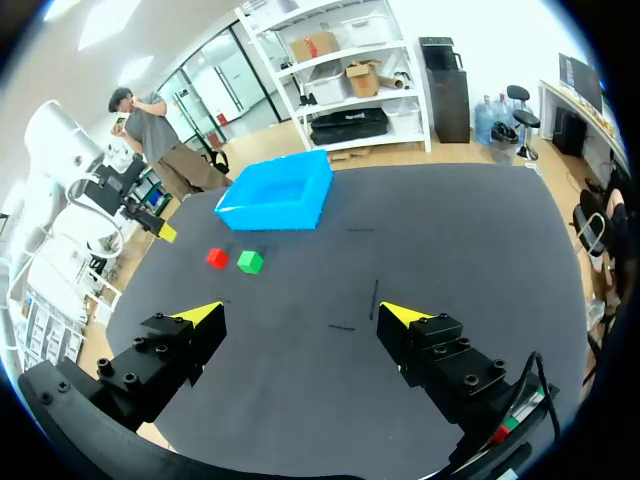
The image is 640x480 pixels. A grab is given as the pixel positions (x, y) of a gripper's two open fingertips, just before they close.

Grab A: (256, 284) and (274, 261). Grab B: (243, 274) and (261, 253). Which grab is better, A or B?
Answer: B

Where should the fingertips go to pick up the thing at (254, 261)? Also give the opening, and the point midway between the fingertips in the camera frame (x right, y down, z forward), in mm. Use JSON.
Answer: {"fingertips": [[245, 280], [259, 250]], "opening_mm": 64, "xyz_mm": [-102, 58, 375]}

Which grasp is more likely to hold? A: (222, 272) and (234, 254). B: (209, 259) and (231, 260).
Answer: B

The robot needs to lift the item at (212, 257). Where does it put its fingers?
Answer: [[217, 270], [227, 252]]

